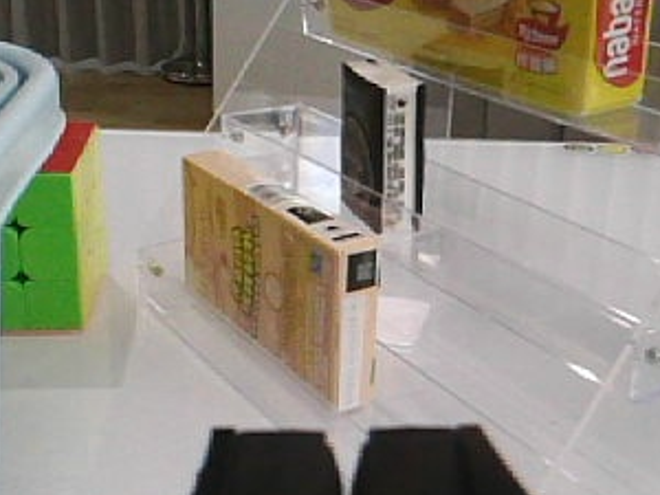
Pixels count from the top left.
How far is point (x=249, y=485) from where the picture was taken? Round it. 10 centimeters.
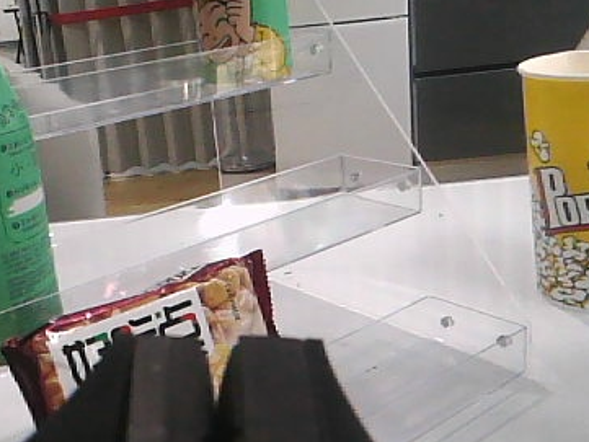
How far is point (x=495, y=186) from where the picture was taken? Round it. 93 centimeters.
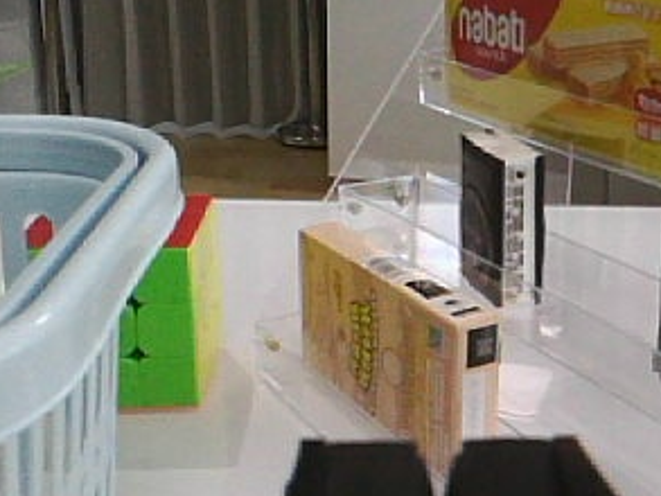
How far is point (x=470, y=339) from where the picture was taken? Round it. 48 centimeters.
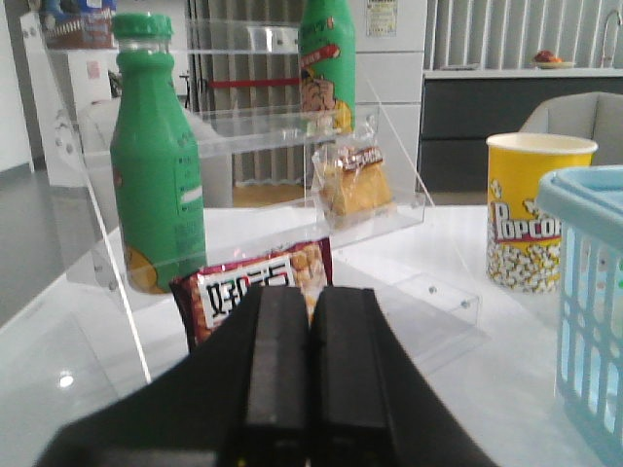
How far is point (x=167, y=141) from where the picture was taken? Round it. 35 centimeters.
